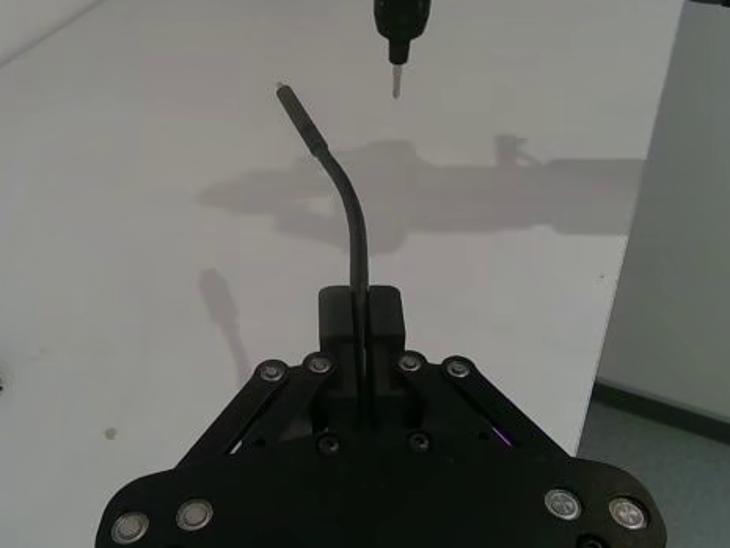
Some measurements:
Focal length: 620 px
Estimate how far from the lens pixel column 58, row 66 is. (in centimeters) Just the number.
50.8
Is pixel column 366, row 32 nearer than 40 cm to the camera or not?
No.
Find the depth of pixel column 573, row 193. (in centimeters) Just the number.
35.1
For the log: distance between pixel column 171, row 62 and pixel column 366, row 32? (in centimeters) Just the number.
16.4
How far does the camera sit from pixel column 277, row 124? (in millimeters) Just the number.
422
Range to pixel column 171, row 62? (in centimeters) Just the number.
50.0
